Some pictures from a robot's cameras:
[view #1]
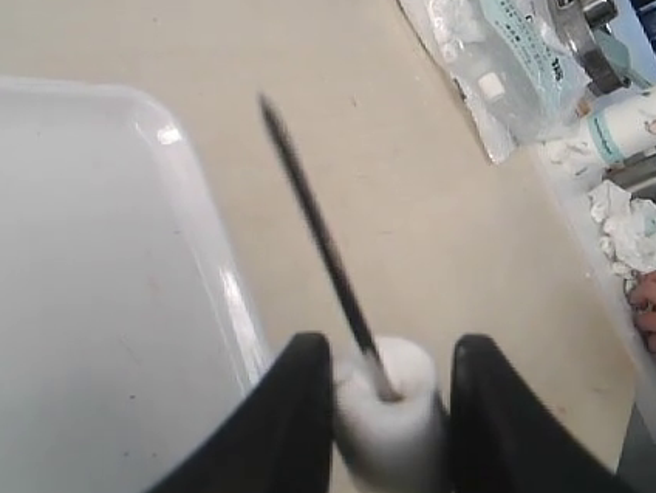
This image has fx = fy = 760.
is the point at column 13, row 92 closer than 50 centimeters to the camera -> Yes.
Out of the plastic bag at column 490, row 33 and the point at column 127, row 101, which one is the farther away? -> The plastic bag at column 490, row 33.
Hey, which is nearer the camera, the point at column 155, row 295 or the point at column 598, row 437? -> The point at column 155, row 295.
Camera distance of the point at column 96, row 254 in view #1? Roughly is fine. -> 32 centimeters.
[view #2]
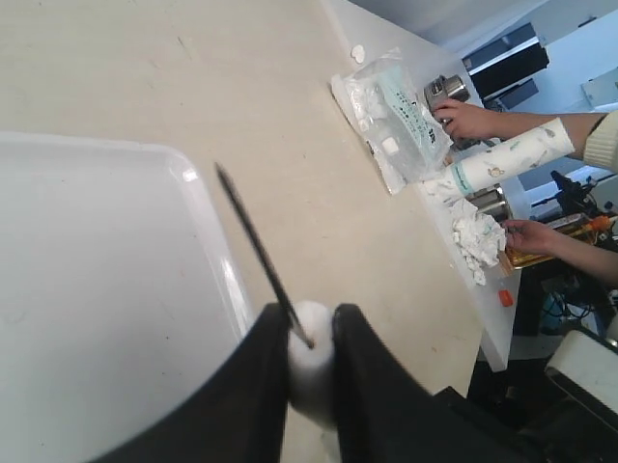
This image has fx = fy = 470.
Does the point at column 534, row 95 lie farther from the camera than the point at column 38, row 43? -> Yes.
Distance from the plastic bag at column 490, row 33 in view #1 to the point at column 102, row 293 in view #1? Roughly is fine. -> 56 centimeters.
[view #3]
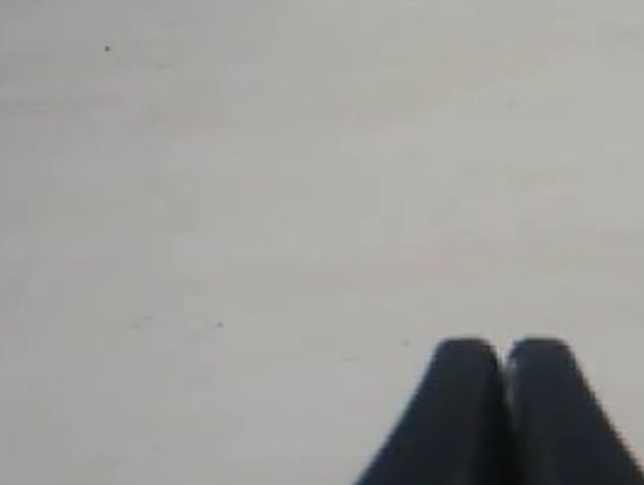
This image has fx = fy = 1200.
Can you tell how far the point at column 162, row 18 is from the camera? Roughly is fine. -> 58 centimeters.
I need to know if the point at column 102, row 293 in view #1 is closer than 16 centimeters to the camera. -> No.
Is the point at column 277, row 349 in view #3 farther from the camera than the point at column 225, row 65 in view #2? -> No.
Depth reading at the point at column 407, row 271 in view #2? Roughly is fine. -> 67 centimeters.
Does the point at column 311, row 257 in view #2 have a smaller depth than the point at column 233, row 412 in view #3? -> No.
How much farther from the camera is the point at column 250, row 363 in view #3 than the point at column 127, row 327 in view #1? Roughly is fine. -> 6 centimeters.
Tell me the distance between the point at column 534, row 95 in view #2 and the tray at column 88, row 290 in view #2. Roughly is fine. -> 562 centimeters.
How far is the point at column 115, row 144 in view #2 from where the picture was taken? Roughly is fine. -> 32 centimeters.
